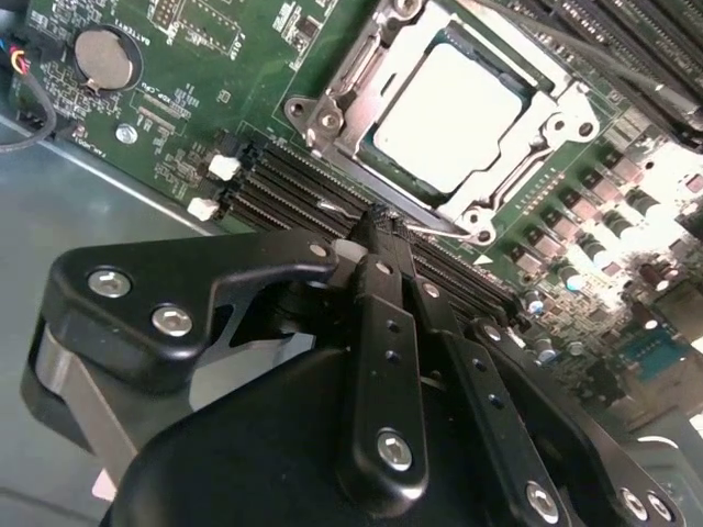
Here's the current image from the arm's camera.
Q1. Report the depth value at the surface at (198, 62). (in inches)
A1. approx. 6.2 in

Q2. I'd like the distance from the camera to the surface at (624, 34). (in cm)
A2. approx. 14.5 cm

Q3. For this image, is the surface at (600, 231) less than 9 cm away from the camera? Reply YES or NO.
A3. NO

